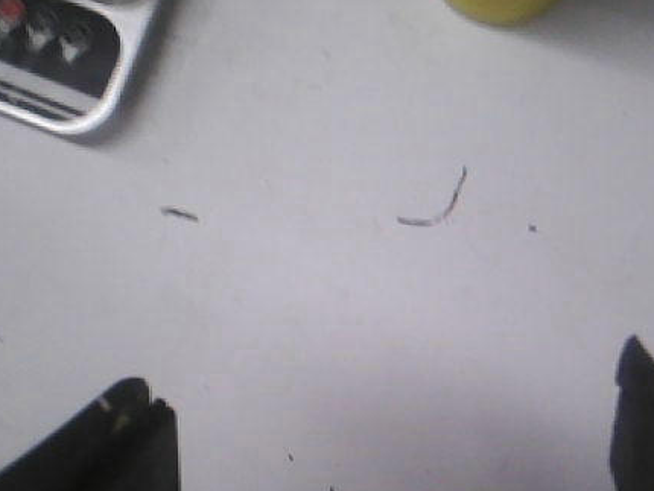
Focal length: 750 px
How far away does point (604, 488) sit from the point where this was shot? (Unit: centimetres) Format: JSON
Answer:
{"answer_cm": 29.4}
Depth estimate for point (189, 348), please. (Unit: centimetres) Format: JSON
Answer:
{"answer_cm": 31.1}
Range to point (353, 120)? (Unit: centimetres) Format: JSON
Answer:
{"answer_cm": 32.0}
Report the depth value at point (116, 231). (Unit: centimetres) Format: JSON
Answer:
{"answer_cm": 31.8}
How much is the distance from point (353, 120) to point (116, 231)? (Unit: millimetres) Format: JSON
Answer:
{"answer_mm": 110}
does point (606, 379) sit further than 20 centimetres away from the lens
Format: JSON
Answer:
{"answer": true}
